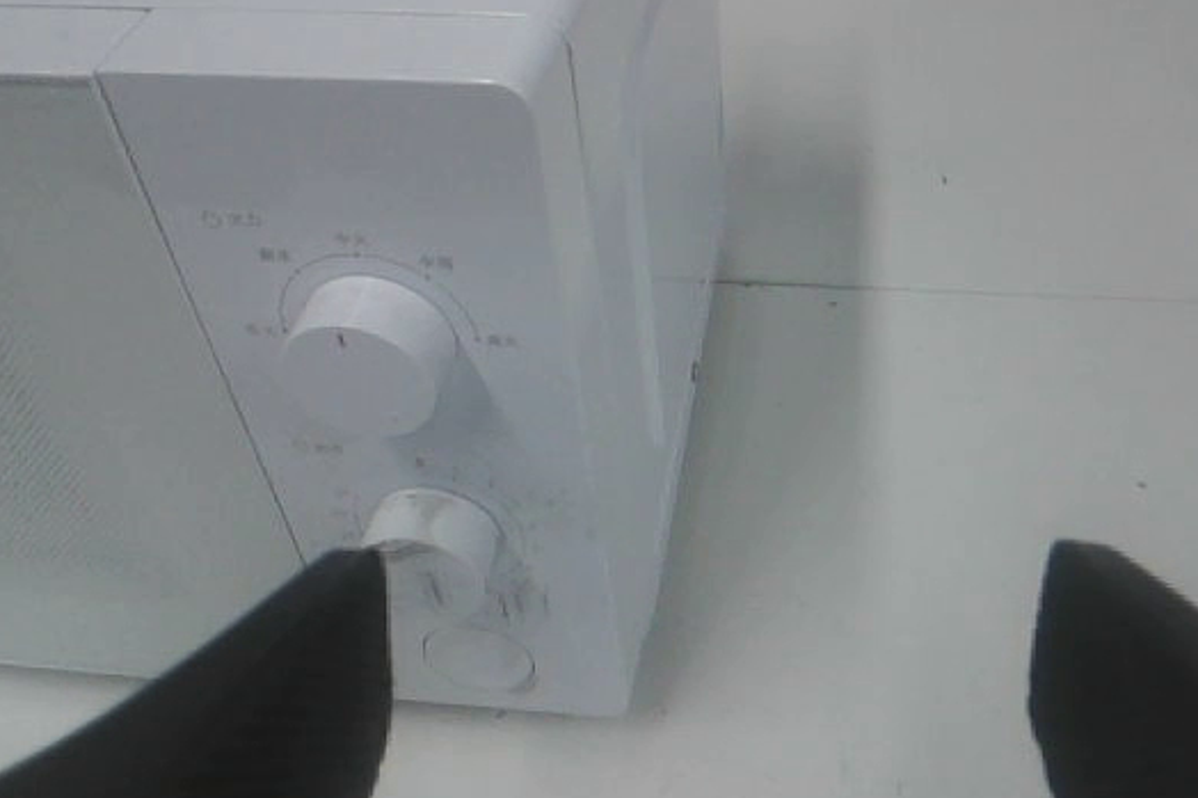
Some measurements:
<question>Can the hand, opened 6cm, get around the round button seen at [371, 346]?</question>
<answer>yes</answer>
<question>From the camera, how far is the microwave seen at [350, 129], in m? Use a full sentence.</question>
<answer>From the lens, the microwave seen at [350, 129] is about 0.241m away.</answer>
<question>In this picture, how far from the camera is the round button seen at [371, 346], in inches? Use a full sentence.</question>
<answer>From where the picture was taken, the round button seen at [371, 346] is about 10.1in away.</answer>
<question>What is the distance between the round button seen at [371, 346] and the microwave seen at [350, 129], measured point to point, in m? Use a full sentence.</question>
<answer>The direct distance between the round button seen at [371, 346] and the microwave seen at [350, 129] works out to 0.049m.</answer>
